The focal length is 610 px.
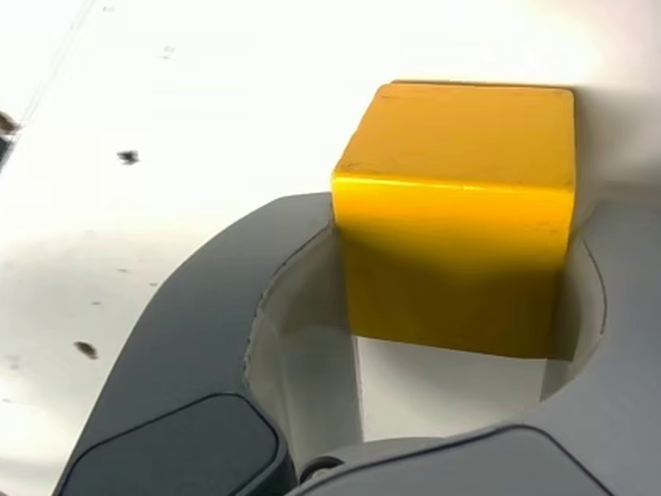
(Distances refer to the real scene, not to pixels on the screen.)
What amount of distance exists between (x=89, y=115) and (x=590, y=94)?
0.13 m

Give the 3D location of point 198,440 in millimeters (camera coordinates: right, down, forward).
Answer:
(-15, 22, 70)

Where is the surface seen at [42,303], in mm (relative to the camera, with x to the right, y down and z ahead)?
(-113, 22, 240)

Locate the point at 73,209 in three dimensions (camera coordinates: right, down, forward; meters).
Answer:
(-0.083, -0.013, 0.197)

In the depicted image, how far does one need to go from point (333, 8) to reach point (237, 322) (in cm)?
7.7

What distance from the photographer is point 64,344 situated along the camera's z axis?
0.26m

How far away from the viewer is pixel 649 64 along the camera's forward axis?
0.12 metres

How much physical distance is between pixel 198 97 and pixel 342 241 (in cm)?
6.9

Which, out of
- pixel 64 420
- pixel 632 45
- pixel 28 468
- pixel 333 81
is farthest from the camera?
pixel 28 468

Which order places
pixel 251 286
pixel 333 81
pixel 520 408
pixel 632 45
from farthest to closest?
pixel 520 408 > pixel 333 81 > pixel 632 45 > pixel 251 286

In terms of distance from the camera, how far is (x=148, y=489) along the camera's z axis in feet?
0.21

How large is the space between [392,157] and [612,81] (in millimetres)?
52

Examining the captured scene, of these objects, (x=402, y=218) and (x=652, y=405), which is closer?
(x=652, y=405)

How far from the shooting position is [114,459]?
0.227ft

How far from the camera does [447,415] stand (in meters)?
0.20

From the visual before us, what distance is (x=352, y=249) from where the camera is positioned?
0.11 m

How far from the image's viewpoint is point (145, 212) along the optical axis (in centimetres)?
18.8

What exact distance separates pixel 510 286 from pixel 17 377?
10.34 inches

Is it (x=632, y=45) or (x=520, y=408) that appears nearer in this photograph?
(x=632, y=45)

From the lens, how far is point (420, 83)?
0.437 ft

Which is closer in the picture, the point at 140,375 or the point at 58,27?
the point at 140,375

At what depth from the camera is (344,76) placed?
0.14 m

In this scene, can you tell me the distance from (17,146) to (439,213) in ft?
0.48
